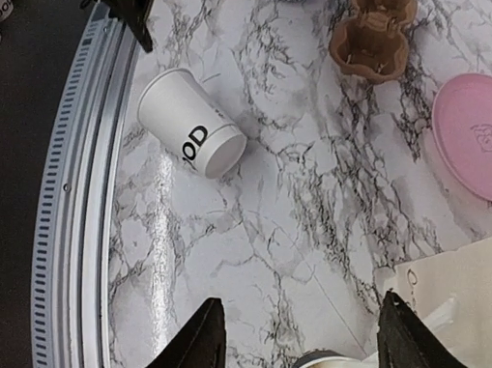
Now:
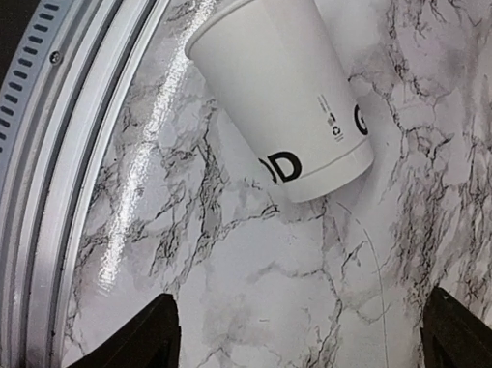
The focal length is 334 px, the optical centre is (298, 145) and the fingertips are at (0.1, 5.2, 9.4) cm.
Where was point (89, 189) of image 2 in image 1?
[106, 255]
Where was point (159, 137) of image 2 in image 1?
[137, 210]
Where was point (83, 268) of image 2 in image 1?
[112, 304]
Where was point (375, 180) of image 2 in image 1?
[267, 189]
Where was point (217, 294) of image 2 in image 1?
[195, 292]
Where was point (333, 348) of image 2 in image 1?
[287, 309]
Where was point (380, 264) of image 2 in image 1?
[293, 239]
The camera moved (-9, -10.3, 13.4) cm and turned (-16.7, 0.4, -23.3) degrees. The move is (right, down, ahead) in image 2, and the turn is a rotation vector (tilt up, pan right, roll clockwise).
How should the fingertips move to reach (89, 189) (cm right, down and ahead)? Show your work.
Match in image 1: (106, 255)
Lens distortion: large, but it mostly cancels out here
With the camera's turn undone = (106, 255) rotated by (16.7, -0.4, 23.3) degrees = (98, 74)
Parallax in y = 74 - 189 = -115 px
Pixels from centre = 74 - 145 = -71 px
Depth = (focal length × move down - pixels from centre × move ahead) / parallax = (334 × (-10.3) - (-71) × 13.4) / (-115) = (-3440.2 - (-951.4)) / (-115) = -2488.8 / (-115) = 21.6 cm
Right of the camera ≈ -15.7 cm
Down from the camera ≈ 3.3 cm
From the fingertips = (right, down, depth) - fingertips = (-15.7, 3.3, 21.6) - (0.1, 5.2, 9.4) = (-15.8, -1.9, 12.2) cm
Would the fingertips close on that exact spot? no
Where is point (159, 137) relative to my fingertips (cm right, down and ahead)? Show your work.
Match in image 1: (137, 210)
Lens distortion: large, but it mostly cancels out here
With the camera's turn undone = (137, 210) rotated by (16.7, -0.4, 23.3) degrees = (139, 44)
Parallax in y = 44 - 137 = -93 px
Pixels from centre = 44 - 145 = -101 px
Depth = (focal length × move down - pixels from centre × move ahead) / parallax = (334 × (-10.3) - (-101) × 13.4) / (-93) = (-3440.2 - (-1353.4)) / (-93) = -2086.8 / (-93) = 22.4 cm
Right of the camera ≈ -10.0 cm
Down from the camera ≈ -0.6 cm
From the fingertips = (right, down, depth) - fingertips = (-10.0, -0.6, 22.4) - (0.1, 5.2, 9.4) = (-10.1, -5.8, 13.0) cm
Would the fingertips close on that exact spot? no
